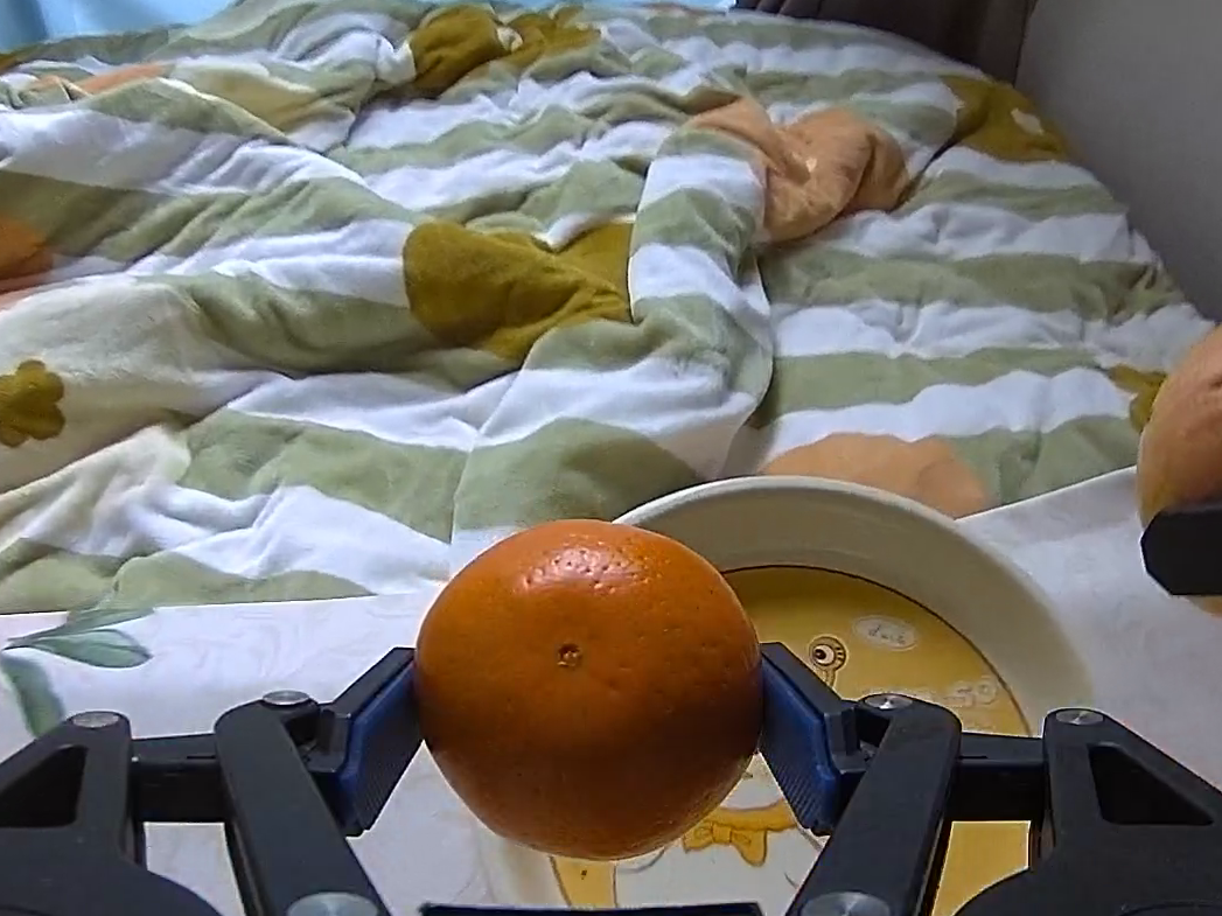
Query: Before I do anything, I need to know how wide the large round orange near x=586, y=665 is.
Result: Probably around 51mm.
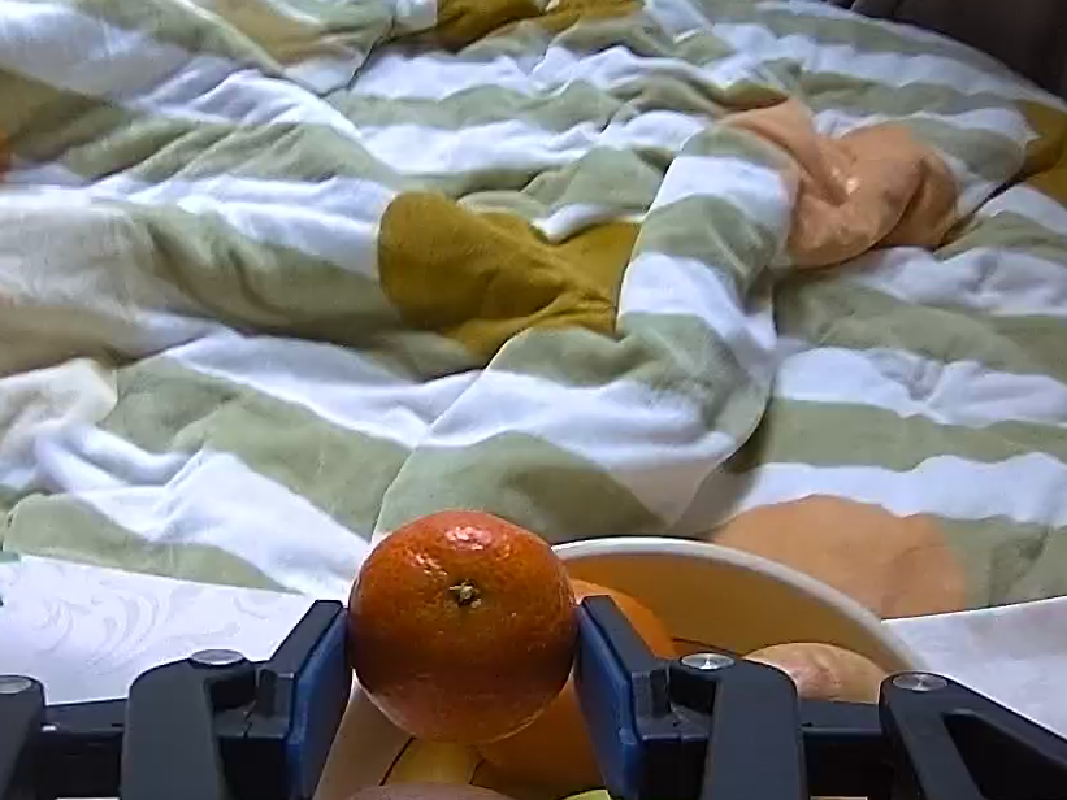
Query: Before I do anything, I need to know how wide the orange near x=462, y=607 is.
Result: Probably around 32mm.
